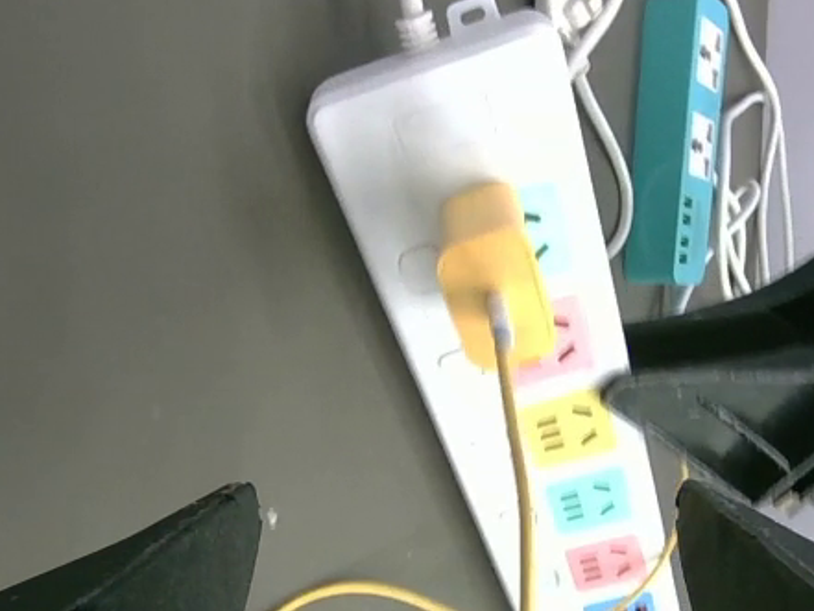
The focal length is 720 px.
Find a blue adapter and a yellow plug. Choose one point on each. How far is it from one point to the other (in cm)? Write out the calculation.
Blue adapter: at (685, 24), depth: about 37.2 cm
Yellow plug: at (490, 257), depth: about 19.5 cm
Difference in the image plane: about 19.2 cm
Depth difference = 37.2 - 19.5 = 17.7 cm
Distance = sqrt(difference in the image plane^2 + depth difference^2) = sqrt(19.2^2 + 17.7^2) = 26.1 cm
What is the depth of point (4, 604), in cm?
8.5
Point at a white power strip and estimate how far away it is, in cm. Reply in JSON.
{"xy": [410, 128], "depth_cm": 21.1}
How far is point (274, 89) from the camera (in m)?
0.217
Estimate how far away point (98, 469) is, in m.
0.194
